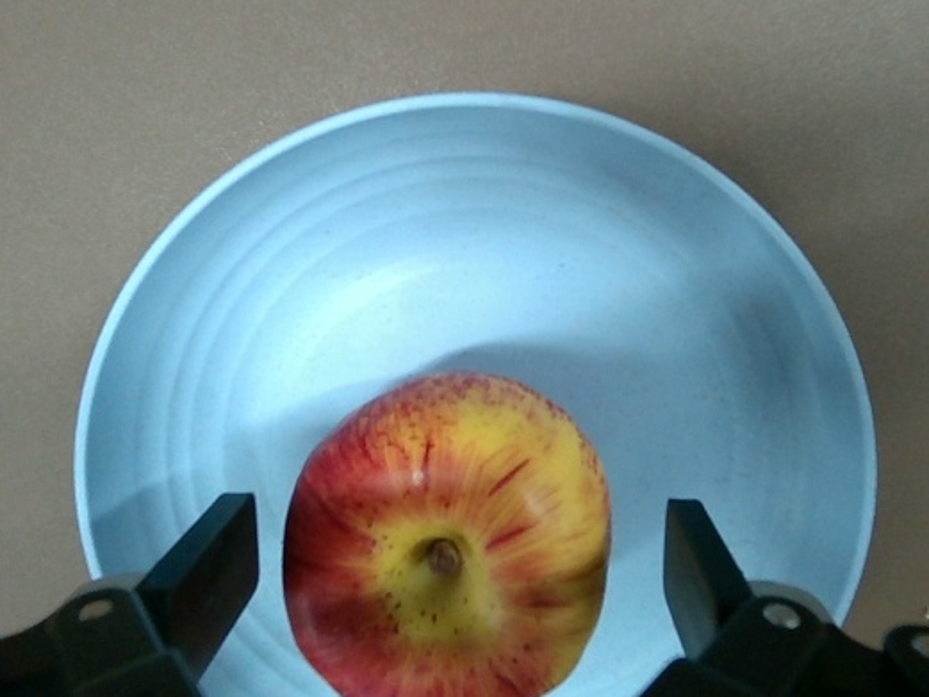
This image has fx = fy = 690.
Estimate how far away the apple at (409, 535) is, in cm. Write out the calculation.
Physical span ~ 6.6 cm
Endpoints: (286, 535), (608, 535)
Apparent span = 608 - 286 = 322 px
Distance from the camera = focal length * physical span / apparent span = 690 * 6.6 / 322 = 14.1 cm
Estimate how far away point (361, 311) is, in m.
0.188
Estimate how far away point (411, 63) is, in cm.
18.2
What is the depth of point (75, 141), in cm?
18.6
